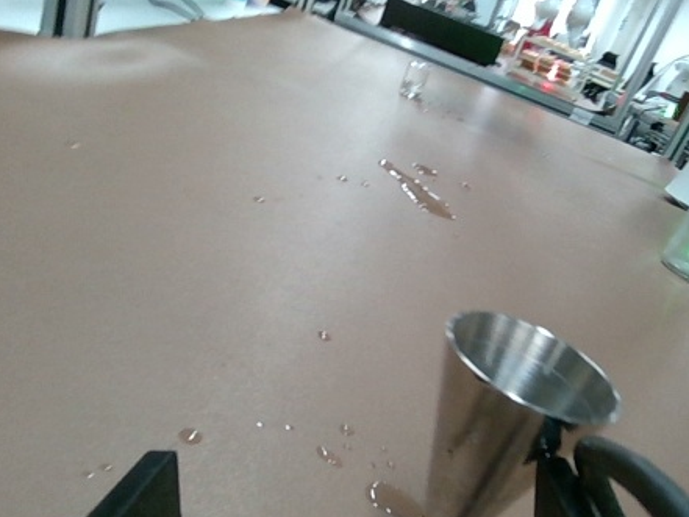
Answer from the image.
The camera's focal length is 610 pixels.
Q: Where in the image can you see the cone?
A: There isn't a cone in this view.
Q: Where in the image can you see the metal cup?
A: (516, 422)
Q: If you measured straight from the point at (469, 164) to the point at (497, 233) with a ruler, what would you get in centimetres?
A: The estimated distance from the point at (497, 233) to the point at (469, 164) is 24.3cm.
